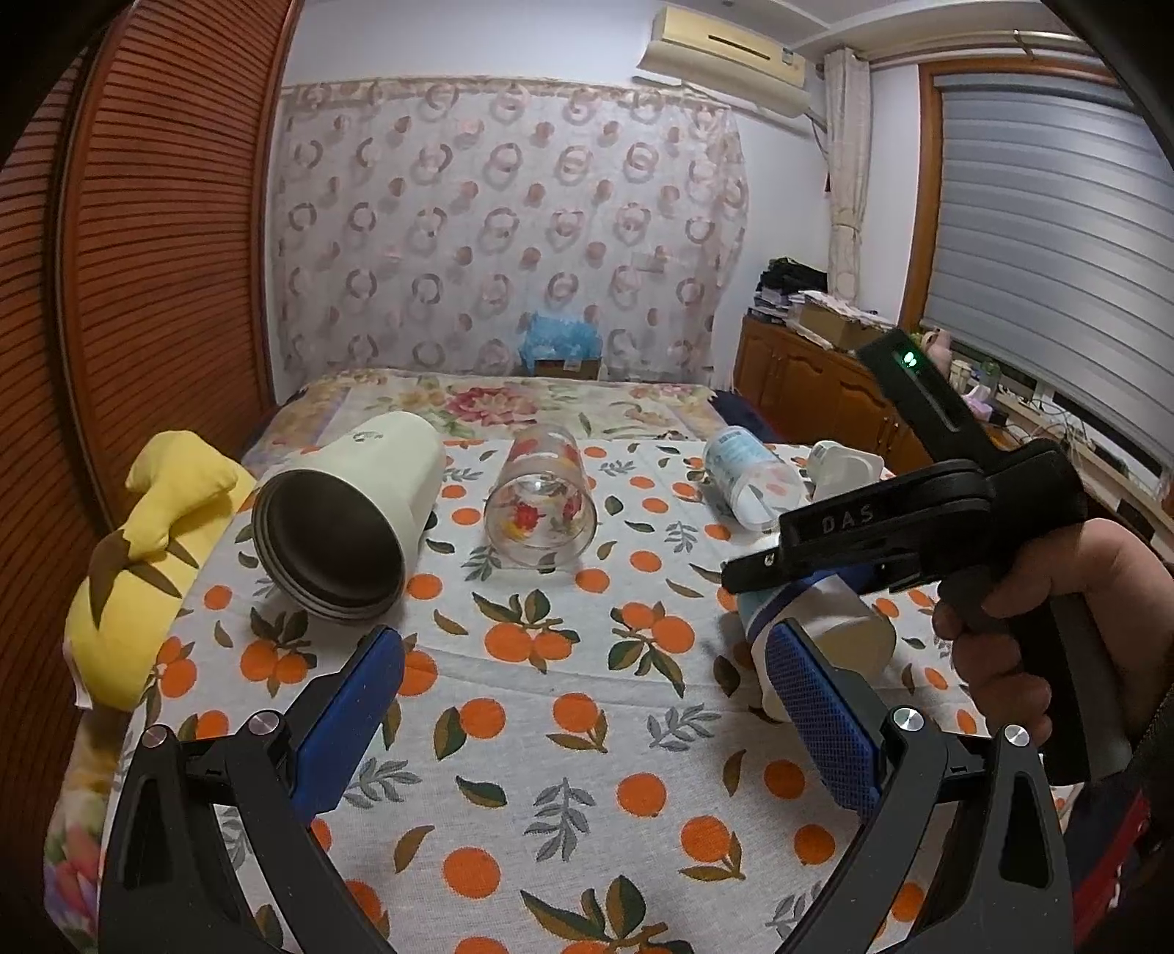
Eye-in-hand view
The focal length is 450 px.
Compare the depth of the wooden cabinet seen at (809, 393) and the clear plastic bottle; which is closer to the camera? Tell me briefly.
The clear plastic bottle is closest.
